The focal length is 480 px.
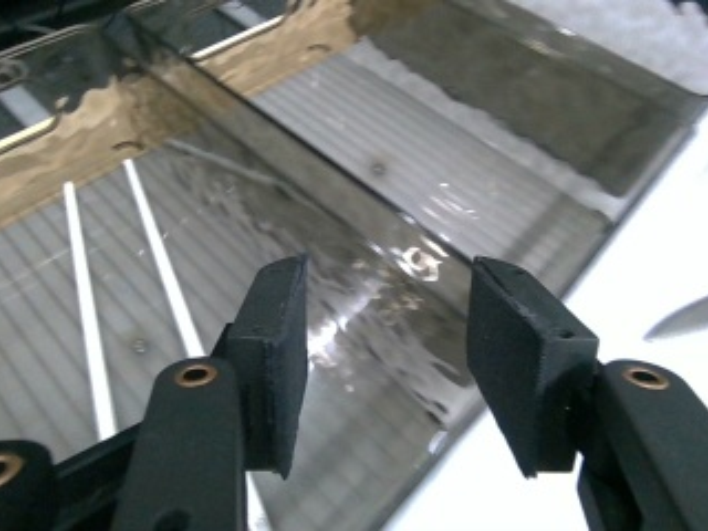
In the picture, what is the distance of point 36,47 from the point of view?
234mm

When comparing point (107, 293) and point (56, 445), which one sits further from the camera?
point (107, 293)

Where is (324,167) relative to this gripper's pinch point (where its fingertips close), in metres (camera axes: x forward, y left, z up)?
(0.085, 0.020, 0.048)

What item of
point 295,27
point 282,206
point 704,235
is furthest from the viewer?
point 295,27

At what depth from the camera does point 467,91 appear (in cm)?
34.2

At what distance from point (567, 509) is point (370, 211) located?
0.152 meters

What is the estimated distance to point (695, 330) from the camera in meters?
0.259

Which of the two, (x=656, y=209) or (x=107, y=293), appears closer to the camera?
(x=107, y=293)

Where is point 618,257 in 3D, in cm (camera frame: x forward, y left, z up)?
(28.2, -15.5, 0.5)

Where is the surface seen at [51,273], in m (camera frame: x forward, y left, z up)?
(0.244, 0.156, -0.004)

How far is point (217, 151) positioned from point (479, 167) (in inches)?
6.62

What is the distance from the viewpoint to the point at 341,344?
0.774ft

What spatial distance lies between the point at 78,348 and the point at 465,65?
0.948 feet

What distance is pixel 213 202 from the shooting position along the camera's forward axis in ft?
0.907

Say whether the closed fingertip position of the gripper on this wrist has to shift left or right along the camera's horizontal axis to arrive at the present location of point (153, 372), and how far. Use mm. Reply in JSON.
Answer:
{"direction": "left", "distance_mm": 101}

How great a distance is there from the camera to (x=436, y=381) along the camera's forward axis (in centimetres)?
23.0

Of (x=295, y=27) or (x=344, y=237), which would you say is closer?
(x=344, y=237)

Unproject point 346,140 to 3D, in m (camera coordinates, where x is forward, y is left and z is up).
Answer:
(0.316, 0.005, 0.082)

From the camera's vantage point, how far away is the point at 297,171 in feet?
0.654

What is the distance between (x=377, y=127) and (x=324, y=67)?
7.5 cm

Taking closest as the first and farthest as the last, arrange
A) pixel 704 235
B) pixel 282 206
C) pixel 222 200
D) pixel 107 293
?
pixel 282 206 < pixel 107 293 < pixel 222 200 < pixel 704 235

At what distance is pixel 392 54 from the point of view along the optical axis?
0.375 meters

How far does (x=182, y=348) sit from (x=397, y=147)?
0.185 metres

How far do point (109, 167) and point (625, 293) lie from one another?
30.8cm

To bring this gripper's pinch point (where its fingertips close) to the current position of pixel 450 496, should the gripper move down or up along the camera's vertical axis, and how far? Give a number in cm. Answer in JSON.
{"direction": "down", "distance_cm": 9.0}

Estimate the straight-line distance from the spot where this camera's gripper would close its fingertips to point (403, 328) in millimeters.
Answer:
132

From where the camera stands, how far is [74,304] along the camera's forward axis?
23.6 cm
